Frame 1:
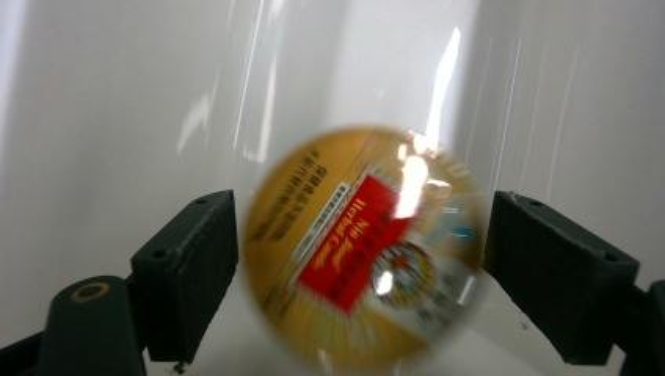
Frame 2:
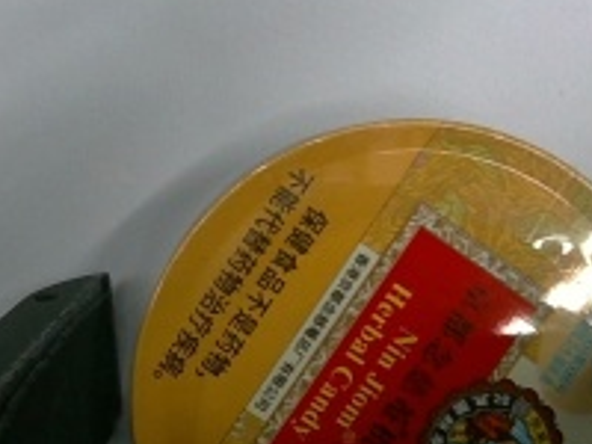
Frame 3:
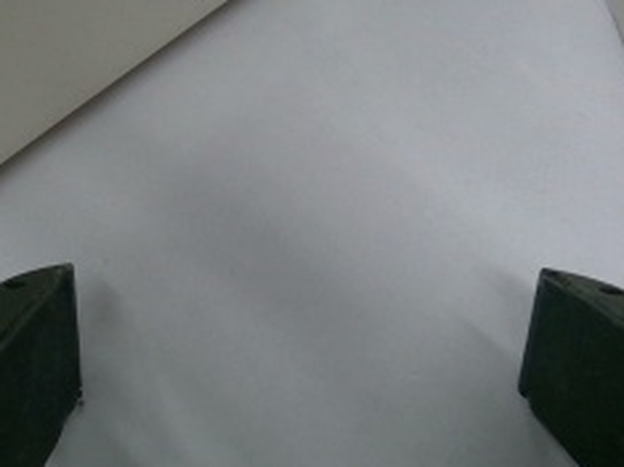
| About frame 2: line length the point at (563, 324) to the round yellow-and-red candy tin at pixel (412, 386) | 2.0 cm |
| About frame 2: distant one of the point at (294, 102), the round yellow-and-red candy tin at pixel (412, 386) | the point at (294, 102) |
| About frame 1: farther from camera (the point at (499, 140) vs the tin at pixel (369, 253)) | the point at (499, 140) |
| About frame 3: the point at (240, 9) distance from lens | 15.1 cm |
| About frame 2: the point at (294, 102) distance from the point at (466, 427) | 5.8 cm |
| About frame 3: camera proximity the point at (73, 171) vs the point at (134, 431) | the point at (134, 431) |
